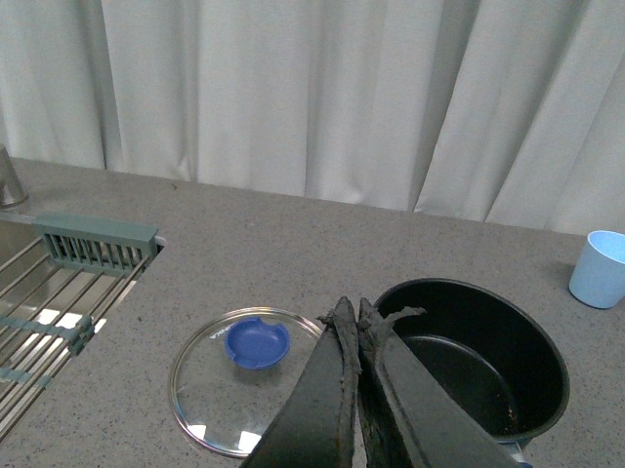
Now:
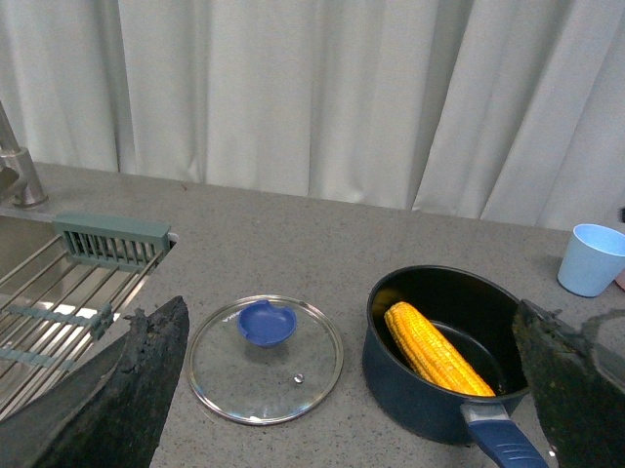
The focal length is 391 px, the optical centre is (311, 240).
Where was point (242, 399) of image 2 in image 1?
[230, 427]
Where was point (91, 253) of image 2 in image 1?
[74, 257]
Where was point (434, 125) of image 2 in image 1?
[438, 122]
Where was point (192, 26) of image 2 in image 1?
[181, 14]
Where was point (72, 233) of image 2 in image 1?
[53, 236]
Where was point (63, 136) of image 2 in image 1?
[46, 131]
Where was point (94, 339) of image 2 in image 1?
[72, 355]
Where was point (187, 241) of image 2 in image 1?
[176, 245]
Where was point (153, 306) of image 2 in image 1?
[136, 319]
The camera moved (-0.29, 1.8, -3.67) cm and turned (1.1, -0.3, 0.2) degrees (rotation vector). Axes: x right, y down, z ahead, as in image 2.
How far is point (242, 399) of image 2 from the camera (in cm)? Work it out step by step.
In image 1: (230, 427)
Lens distortion: small
Without the rotation = (230, 427) rotated by (-1.1, 0.3, -0.2) degrees = (232, 436)
Disparity in y = 436 - 399 = 37 px
Pixels from centre = 436 - 240 = 196 px
Depth = (focal length × move down - pixels from centre × move ahead) / disparity = (391 × 1.8 - 196 × (-3.67)) / 37 = (703.8 - (-719.32)) / 37 = 1423.12 / 37 = 38.5 cm
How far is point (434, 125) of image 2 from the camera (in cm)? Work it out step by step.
In image 1: (438, 122)
Lens distortion: small
Without the rotation = (438, 122) rotated by (-1.1, 0.3, -0.2) degrees = (439, 130)
Disparity in x = 439 - 434 = 5 px, too small to triangulate
Estimated depth ≈ 63.5 cm
